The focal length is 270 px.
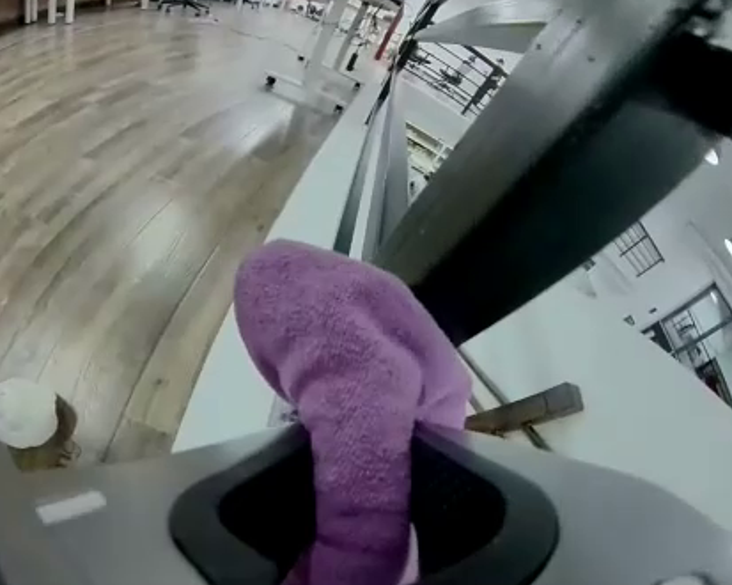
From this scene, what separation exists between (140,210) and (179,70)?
126.6cm

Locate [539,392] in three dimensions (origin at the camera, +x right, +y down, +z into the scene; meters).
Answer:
(1.036, 0.598, 1.376)

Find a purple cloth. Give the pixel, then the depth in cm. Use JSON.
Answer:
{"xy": [344, 362], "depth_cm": 7.7}

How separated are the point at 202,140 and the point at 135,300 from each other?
0.689 meters

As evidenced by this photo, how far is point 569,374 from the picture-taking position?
4.106 feet

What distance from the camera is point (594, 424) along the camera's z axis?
39.69 inches

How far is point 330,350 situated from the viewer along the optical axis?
0.077 m

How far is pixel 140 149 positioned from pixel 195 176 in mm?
248

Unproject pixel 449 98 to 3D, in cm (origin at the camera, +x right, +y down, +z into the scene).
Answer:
(135.4, -315.2, 366.9)

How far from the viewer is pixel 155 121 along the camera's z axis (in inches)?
29.93

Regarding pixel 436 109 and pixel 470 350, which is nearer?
pixel 470 350

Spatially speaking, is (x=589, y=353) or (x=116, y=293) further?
(x=589, y=353)

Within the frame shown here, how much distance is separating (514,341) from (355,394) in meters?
1.959

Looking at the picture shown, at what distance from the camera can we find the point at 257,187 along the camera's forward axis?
79.6 cm

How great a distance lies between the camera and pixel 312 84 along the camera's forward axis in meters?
1.400

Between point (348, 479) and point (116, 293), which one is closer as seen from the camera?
point (348, 479)

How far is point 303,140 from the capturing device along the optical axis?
109.3 cm

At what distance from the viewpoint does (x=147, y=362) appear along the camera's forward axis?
0.407 metres
